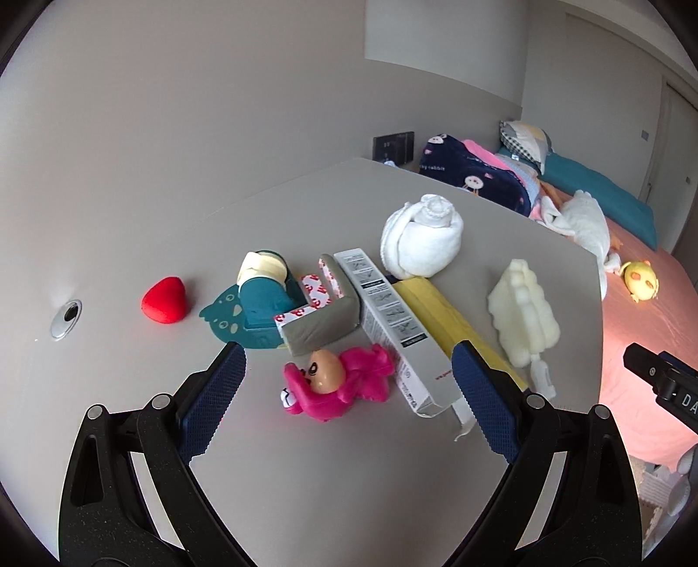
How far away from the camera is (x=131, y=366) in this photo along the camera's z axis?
0.157 m

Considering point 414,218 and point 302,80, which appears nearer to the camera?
point 414,218

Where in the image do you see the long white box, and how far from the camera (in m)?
(384,322), 0.174 m

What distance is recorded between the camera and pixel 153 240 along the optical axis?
0.285m

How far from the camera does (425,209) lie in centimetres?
18.8

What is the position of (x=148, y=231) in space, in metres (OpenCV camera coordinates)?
(-0.262, -0.060, 0.276)

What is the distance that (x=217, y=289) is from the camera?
229 millimetres

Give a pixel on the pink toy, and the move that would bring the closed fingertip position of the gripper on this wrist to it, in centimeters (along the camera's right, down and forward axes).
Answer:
(340, 384), offset (-0.5, 2.1, 0.3)

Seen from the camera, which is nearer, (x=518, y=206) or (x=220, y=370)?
(x=220, y=370)

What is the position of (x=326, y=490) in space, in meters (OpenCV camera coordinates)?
(-0.013, 0.117, 0.113)

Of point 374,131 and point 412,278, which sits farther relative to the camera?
point 374,131

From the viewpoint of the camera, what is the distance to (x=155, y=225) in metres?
0.280

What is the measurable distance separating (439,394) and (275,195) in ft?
1.138

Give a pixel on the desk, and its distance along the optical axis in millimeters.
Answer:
(349, 479), 119 millimeters

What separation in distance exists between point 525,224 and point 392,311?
0.997 ft

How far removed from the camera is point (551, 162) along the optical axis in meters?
1.317

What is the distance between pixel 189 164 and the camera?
11.12 inches

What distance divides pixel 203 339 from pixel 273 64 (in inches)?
14.61

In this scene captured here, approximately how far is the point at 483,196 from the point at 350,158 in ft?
0.987

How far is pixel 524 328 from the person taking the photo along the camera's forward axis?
0.155 meters
